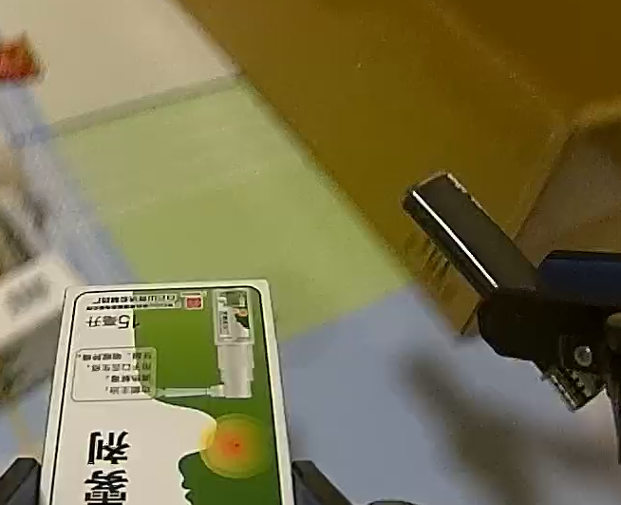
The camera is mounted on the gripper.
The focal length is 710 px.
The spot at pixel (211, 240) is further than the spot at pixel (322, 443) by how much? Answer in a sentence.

Along the depth axis, the spot at pixel (211, 240) lies beyond the spot at pixel (322, 443) by 0.062 metres.

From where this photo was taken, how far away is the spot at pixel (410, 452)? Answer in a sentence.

Seen from the camera, the spot at pixel (410, 452) lies at a depth of 0.283 metres.

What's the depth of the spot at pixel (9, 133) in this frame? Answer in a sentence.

From the viewpoint of this photo, the spot at pixel (9, 133) is 0.363 metres away.

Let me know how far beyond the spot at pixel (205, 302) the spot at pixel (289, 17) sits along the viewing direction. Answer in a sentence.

The spot at pixel (289, 17) is farther from the camera than the spot at pixel (205, 302) by 0.181 metres.

